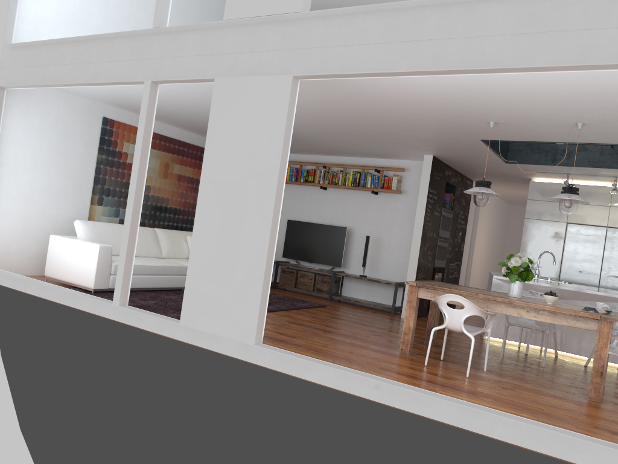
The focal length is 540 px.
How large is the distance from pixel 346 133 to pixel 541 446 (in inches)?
198

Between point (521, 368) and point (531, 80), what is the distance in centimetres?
299

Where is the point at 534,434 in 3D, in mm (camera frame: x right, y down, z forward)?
(1328, 1190, 3154)

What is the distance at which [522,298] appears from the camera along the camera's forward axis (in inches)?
209

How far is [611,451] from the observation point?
295 centimetres

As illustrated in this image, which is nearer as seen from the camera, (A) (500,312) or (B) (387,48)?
(B) (387,48)

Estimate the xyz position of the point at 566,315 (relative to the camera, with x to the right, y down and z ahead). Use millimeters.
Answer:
(2280, 735, 4741)

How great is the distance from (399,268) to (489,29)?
18.6 ft

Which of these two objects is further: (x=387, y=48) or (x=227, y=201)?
(x=227, y=201)

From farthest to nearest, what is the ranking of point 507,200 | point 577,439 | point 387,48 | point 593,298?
point 507,200 > point 593,298 > point 387,48 > point 577,439

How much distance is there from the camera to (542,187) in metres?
8.69

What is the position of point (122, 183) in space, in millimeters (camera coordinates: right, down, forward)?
(-2842, -730, 8143)

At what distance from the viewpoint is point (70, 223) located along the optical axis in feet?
24.6

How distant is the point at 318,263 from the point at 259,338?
5.25 m

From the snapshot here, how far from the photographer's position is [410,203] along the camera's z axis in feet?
28.9

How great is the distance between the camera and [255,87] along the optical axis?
4.29 meters

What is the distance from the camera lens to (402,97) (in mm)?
5189

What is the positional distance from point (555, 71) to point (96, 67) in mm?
4366

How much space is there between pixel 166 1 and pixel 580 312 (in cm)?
466

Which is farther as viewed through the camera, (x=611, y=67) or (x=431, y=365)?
(x=431, y=365)

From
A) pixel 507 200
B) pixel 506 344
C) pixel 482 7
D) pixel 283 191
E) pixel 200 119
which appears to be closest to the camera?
pixel 482 7

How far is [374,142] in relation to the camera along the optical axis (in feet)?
25.3

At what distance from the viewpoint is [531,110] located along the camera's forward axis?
16.4ft
